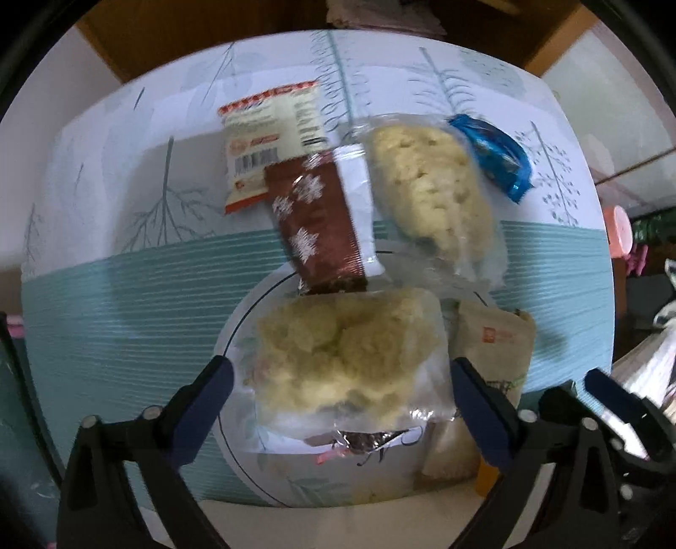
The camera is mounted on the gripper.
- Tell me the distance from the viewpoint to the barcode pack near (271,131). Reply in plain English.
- I'd say 12.7 centimeters.
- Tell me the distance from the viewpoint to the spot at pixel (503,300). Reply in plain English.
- I'd say 14.5 centimeters.
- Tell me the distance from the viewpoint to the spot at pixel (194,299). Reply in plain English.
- I'd say 13.5 centimeters.
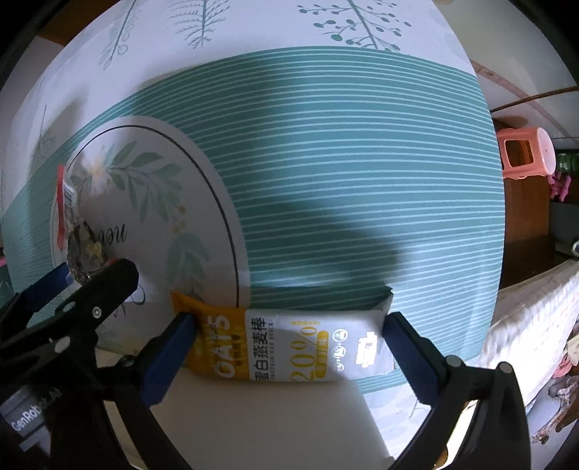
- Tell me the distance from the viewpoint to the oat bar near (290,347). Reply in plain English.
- I'd say 10.4 centimeters.
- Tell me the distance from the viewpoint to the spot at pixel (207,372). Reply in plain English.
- I'd say 10.7 centimeters.
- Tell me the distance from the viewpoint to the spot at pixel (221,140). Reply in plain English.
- I'd say 9.9 centimeters.
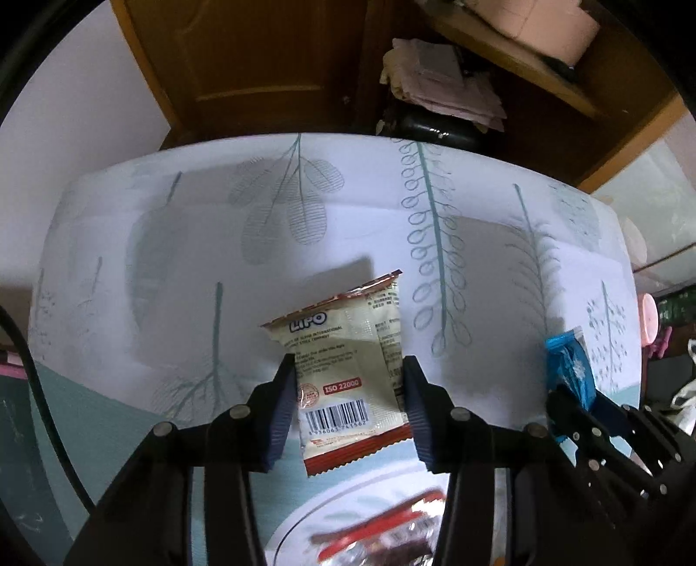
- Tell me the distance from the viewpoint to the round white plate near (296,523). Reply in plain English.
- I'd say 11.4 centimeters.
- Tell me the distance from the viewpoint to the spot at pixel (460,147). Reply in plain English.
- I'd say 55.3 centimeters.
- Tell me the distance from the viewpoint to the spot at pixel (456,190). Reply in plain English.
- I'd say 16.7 centimeters.
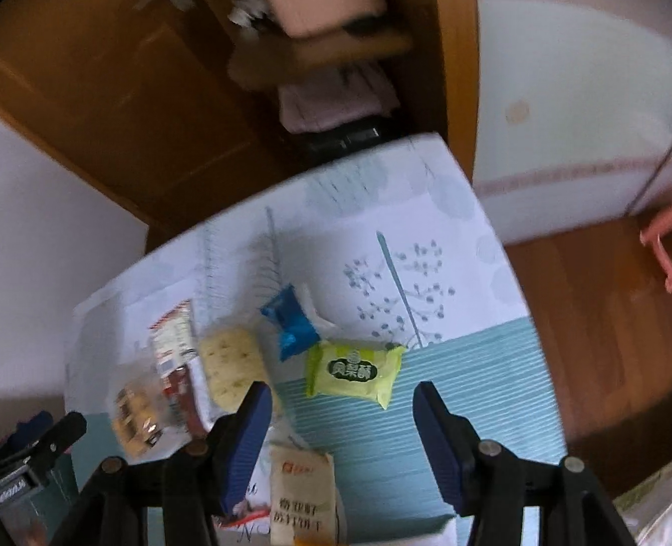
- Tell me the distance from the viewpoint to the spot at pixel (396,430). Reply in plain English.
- I'd say 20.4 centimeters.
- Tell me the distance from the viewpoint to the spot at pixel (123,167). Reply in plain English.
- I'd say 101.6 centimeters.
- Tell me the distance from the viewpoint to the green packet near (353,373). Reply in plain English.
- I'd say 21.5 centimeters.
